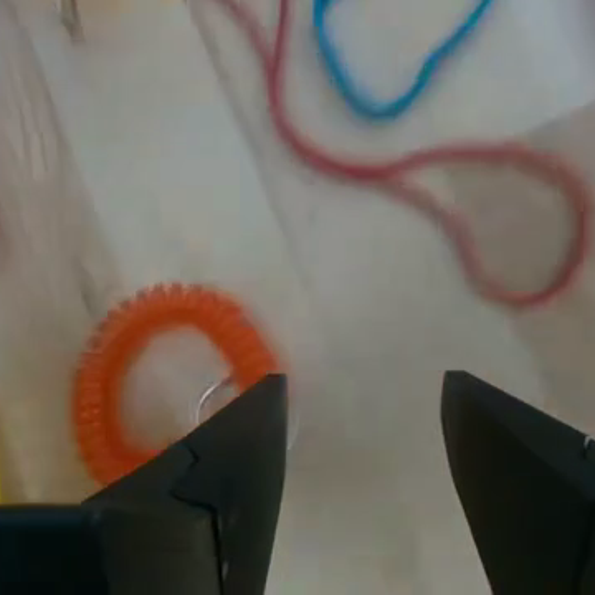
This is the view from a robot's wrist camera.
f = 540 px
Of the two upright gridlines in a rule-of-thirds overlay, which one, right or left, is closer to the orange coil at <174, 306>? left
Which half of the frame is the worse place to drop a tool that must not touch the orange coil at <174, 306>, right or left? left
